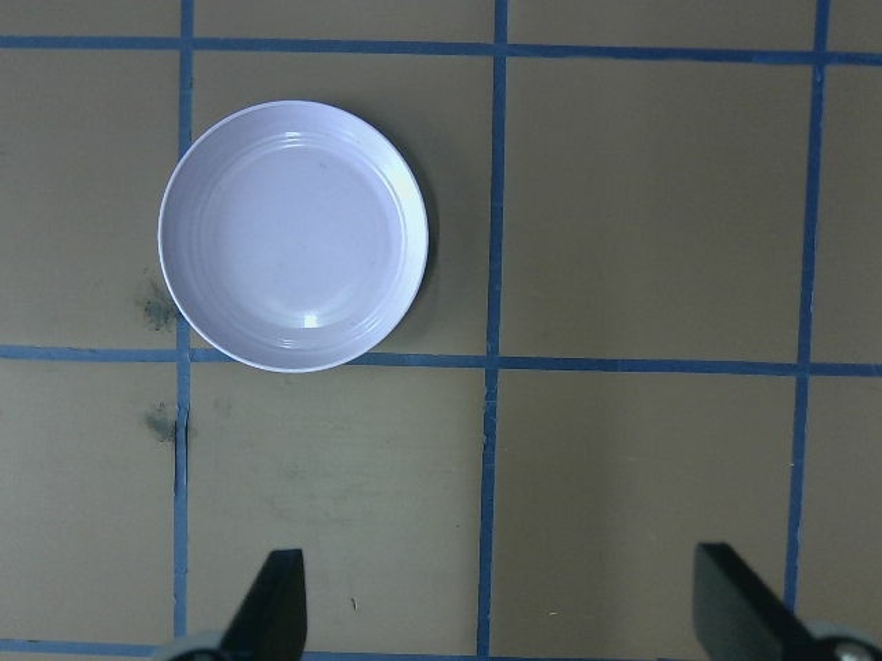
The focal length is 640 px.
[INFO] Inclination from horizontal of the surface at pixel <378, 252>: 8°
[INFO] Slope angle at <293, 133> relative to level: 37°
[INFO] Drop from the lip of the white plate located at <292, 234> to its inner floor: 2.3 centimetres
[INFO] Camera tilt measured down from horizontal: 87°
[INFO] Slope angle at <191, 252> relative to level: 34°
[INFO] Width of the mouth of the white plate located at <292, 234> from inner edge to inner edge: 18.8 centimetres
